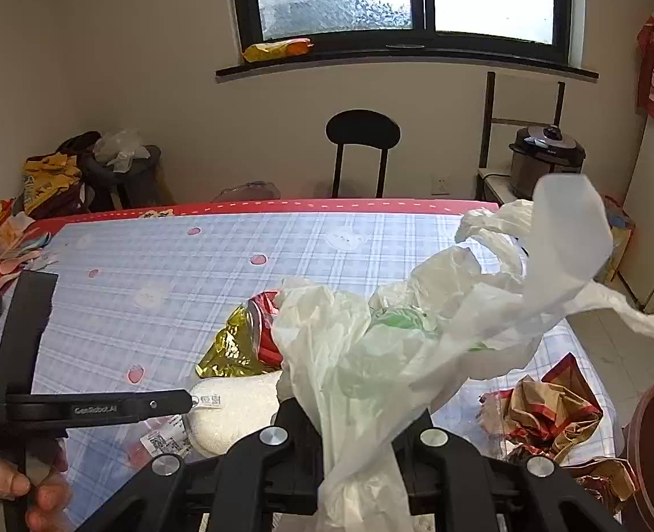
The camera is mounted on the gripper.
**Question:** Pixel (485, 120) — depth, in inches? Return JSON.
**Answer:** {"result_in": 49.5}

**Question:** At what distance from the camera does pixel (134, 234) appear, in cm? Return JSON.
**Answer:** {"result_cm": 66.7}

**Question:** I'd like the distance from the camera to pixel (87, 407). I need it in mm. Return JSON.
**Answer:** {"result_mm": 154}

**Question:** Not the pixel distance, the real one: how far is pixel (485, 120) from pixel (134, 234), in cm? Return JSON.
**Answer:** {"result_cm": 132.2}

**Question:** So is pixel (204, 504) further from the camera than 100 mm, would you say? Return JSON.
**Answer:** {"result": false}

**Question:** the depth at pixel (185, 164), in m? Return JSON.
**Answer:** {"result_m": 1.421}

